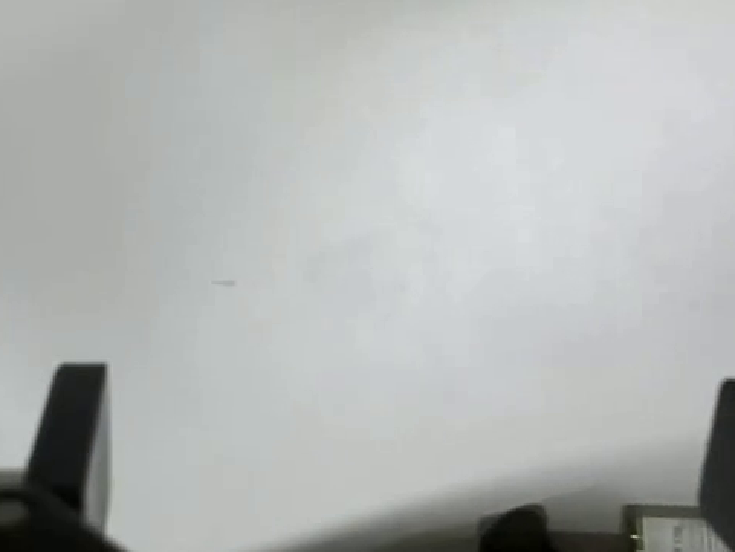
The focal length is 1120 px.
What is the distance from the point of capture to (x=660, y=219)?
1.608ft

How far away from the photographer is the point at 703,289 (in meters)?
0.496

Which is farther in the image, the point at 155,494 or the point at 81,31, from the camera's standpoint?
the point at 155,494

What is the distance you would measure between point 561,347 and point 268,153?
15.8 centimetres

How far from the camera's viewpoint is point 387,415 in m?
0.545

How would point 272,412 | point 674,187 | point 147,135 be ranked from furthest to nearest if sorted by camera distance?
point 272,412 > point 147,135 > point 674,187

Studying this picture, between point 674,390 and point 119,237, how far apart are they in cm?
26.5

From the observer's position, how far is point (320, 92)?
19.74 inches

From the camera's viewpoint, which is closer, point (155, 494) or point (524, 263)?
point (524, 263)

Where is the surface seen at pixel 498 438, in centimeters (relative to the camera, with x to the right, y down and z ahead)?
(6.0, 7.6, 53.7)

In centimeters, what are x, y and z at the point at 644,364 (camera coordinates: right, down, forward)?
(11.8, 3.9, 51.1)

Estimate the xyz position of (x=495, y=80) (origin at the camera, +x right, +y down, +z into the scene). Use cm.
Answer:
(5.2, -8.2, 48.5)

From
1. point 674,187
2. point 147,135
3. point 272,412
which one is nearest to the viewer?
point 674,187

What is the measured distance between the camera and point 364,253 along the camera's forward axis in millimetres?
521

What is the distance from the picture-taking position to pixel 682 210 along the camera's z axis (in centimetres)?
48.8

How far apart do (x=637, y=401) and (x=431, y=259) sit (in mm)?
109

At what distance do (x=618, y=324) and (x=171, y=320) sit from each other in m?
0.209

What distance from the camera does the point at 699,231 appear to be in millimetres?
489

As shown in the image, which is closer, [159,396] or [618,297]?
[618,297]

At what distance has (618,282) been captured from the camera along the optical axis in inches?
19.77

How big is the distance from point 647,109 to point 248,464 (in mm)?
255

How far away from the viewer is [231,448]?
0.569m

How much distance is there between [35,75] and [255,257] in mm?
138
